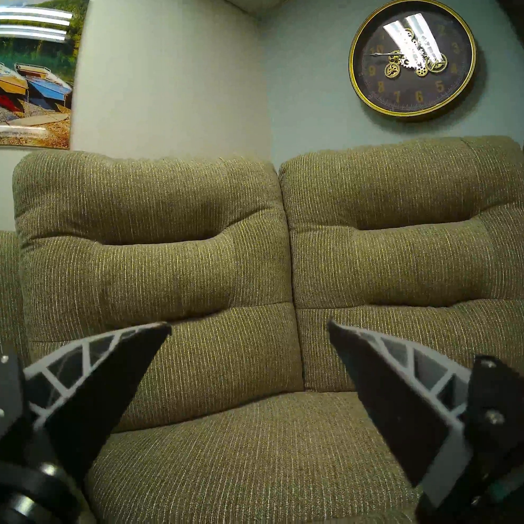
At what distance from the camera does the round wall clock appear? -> 92.4 cm
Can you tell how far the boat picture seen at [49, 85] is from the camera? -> 80.8 cm
